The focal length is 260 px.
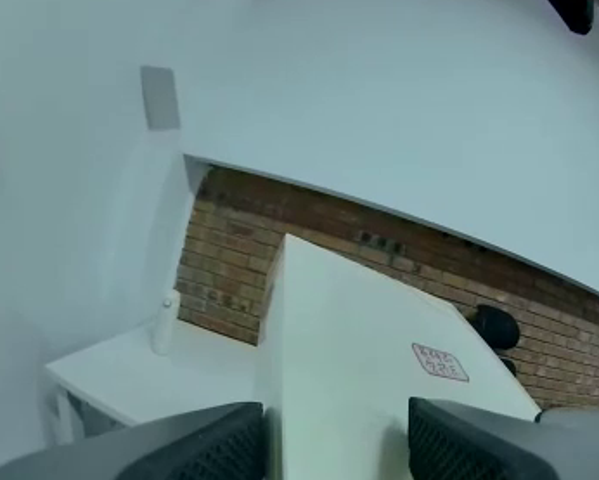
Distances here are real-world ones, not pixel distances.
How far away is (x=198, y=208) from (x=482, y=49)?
1368mm

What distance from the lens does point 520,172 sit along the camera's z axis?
0.803 metres

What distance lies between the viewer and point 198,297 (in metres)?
1.096

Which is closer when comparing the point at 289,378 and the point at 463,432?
the point at 463,432

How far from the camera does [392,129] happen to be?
34.77 inches

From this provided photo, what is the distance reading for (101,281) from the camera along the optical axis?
0.808 m

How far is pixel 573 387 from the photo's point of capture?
82.0 cm

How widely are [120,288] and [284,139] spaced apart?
82.4 centimetres

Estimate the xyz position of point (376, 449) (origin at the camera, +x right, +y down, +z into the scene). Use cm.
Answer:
(2.7, 7.9, 7.7)

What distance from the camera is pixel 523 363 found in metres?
0.887

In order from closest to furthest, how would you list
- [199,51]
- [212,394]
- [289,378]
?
[289,378] → [212,394] → [199,51]

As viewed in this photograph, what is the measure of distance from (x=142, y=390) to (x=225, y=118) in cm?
95.7

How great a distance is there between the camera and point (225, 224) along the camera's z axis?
1084 millimetres

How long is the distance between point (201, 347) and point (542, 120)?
5.538 feet

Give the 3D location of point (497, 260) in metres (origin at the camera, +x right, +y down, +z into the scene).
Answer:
(0.851, 0.069, 0.936)

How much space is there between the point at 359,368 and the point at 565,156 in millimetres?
1329

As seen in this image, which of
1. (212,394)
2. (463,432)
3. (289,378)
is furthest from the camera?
(212,394)

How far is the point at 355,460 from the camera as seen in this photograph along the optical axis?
0.236 feet

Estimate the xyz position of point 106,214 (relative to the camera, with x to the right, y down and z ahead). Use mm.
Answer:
(-642, -100, 797)

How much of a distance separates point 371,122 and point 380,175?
0.654 ft

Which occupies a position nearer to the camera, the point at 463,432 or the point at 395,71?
the point at 463,432

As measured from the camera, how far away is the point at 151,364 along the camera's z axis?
2.567 ft
